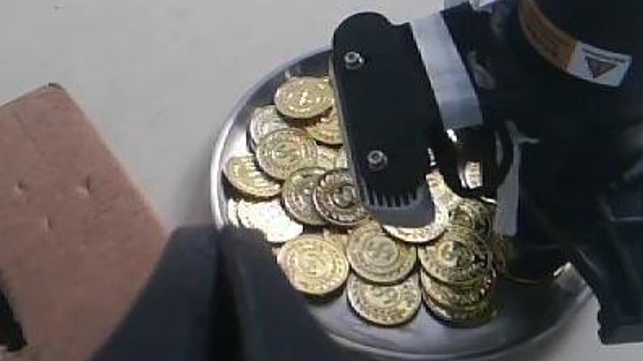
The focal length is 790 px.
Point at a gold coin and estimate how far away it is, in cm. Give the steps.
Position in the image: (315, 266)
Opposite edges: (299, 239), (331, 291)
Size in the image = √((331 - 299)² + (291 - 239)²) = 61 px
Physical size ≈ 3.1 cm
Depth = focal length × physical size / size in the image = 790 × 3.1 / 61 = 40.1 cm
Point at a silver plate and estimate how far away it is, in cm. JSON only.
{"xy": [535, 311], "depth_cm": 36.5}
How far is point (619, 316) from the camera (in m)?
0.288
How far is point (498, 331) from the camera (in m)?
0.360
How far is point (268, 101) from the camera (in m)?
0.471
